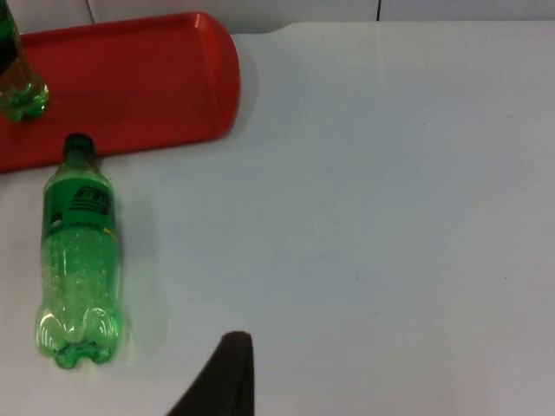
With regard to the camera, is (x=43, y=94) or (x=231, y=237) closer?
(x=231, y=237)

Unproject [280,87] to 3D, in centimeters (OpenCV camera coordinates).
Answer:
(0.5, -16.4, 63.9)

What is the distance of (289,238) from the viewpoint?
0.493 metres

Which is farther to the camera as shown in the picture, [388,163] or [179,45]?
[179,45]

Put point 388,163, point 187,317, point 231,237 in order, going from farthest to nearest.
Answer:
point 388,163 → point 231,237 → point 187,317

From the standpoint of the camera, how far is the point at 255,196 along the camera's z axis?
52.9 cm

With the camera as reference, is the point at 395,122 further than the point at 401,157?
Yes

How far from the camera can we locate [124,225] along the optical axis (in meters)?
0.511

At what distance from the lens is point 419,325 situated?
0.432 metres

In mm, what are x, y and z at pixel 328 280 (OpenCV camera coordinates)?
(45, 50, 463)

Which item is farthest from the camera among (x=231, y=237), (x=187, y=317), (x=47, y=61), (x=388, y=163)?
(x=47, y=61)

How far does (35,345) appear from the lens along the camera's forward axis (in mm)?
435

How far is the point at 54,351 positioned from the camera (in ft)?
1.316

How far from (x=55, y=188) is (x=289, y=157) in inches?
9.14

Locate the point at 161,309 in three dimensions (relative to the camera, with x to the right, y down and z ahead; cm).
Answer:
(-9.7, 7.4, 45.0)

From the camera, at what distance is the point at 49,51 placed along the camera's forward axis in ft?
2.306

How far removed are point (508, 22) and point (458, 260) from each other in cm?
41.4

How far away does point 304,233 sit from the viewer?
0.497m

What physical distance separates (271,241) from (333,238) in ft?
0.189

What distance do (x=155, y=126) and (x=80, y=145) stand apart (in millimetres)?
98

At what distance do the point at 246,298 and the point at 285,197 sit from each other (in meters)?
0.122

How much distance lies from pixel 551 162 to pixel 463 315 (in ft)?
0.709

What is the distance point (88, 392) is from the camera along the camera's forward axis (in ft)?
1.337
